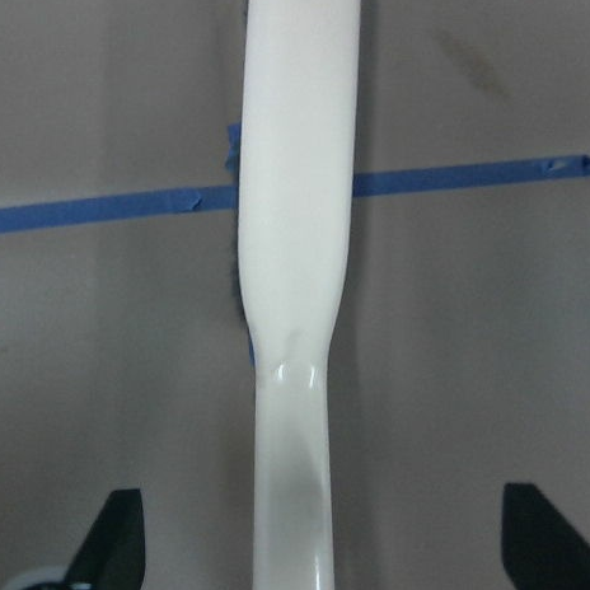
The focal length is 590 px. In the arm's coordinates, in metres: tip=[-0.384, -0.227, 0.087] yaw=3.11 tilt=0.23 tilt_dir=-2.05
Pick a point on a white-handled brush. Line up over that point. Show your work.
White-handled brush: at (301, 24)
Spot straight below the gripper: (299, 472)
Offset right in the image ≈ 0.002 m
Offset up in the image ≈ 0.150 m
Image right, in the arm's axes = (cos(yaw), sin(yaw)) = (cos(3.11), sin(3.11)) = (-1.000, 0.032)
Image up, in the arm's axes = (-sin(yaw), cos(yaw)) = (-0.032, -1.000)
Move = offset right × image right + offset up × image up = 0.002 × (-1.000, 0.032) + 0.150 × (-0.032, -1.000) = (-0.007, -0.150) m
Goal = tip + move = (-0.384, -0.227) + (-0.007, -0.150) = (-0.391, -0.377) m
Length of the move = √((-0.007)² + (-0.150)²) = 0.150 m
Lined up before the move (within 0.02 m)? 0.150 ≥ 0.02, so no
